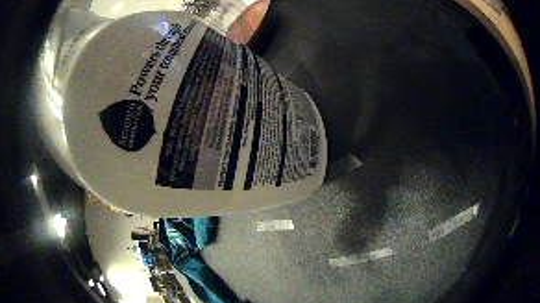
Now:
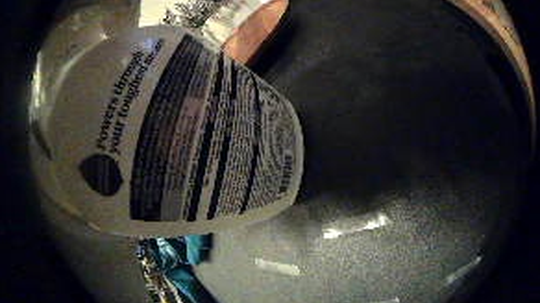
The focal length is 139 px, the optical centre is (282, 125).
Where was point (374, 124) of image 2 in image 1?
[340, 92]
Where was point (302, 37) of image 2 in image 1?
[284, 33]
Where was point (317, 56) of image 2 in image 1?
[296, 47]
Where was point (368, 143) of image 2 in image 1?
[337, 107]
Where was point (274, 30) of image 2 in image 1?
[259, 29]
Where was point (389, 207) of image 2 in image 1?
[359, 155]
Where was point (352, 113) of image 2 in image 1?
[323, 87]
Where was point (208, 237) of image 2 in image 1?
[214, 217]
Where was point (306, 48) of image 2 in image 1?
[287, 42]
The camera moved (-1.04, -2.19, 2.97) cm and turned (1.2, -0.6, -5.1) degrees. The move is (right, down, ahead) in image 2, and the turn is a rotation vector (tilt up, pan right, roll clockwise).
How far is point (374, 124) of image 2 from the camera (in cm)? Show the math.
Match in image 1: (340, 92)
Lens distortion: too large to triangulate
Depth by eye ≈ 9.1 cm
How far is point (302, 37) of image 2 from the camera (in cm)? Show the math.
Match in image 1: (284, 33)
Lens distortion: too large to triangulate
Depth by eye ≈ 18.9 cm
